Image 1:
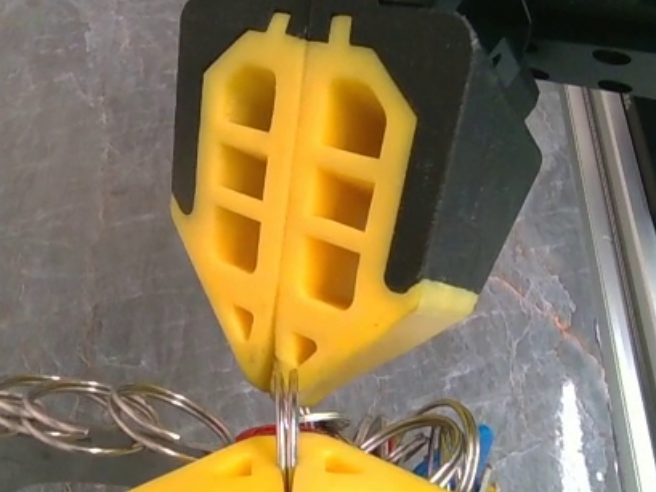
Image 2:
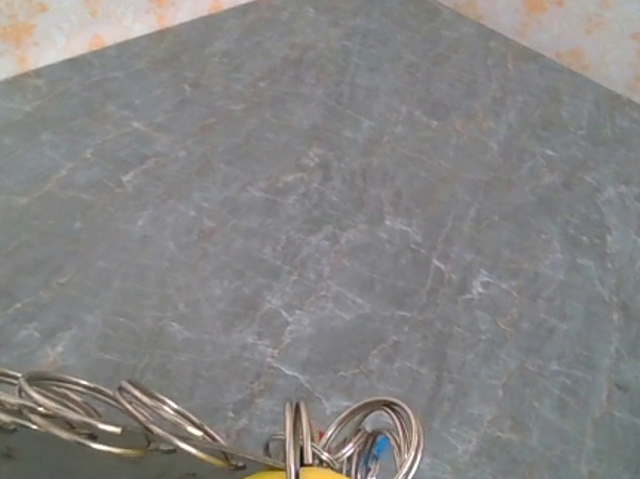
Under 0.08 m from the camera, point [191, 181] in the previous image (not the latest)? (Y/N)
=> N
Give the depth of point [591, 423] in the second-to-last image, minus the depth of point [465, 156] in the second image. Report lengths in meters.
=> -0.235 m
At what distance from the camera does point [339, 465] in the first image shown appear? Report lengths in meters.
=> 0.083 m
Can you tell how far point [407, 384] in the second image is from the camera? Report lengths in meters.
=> 0.320 m
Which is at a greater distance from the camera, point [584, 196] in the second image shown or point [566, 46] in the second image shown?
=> point [566, 46] in the second image shown
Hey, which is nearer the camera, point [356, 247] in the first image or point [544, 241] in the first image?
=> point [356, 247] in the first image
